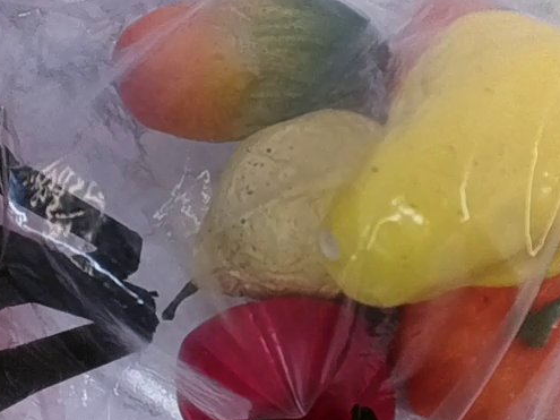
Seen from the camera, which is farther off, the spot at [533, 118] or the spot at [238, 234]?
the spot at [238, 234]
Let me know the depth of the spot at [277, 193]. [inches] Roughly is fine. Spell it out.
five inches
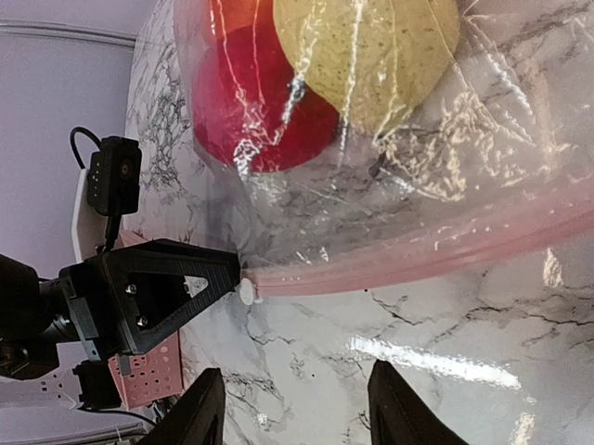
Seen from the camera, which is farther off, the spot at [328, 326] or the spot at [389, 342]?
the spot at [328, 326]
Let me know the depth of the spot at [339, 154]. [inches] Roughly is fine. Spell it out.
seven inches
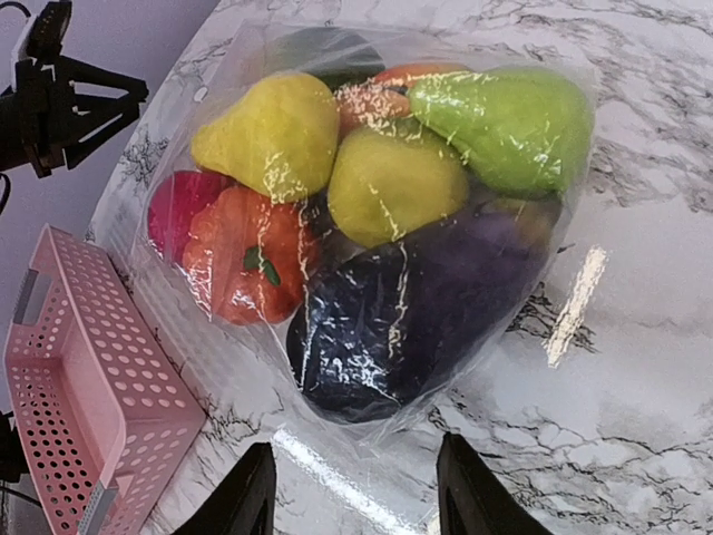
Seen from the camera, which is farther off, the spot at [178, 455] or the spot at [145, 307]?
the spot at [145, 307]
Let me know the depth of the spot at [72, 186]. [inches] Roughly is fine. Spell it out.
eighteen inches
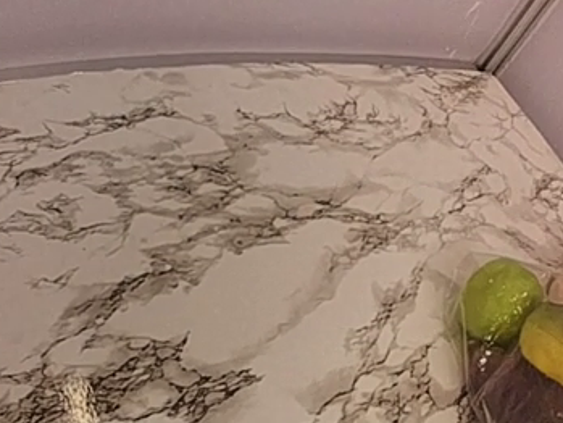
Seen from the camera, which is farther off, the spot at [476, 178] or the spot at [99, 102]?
the spot at [476, 178]
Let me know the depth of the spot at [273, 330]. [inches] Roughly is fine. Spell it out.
fifteen inches
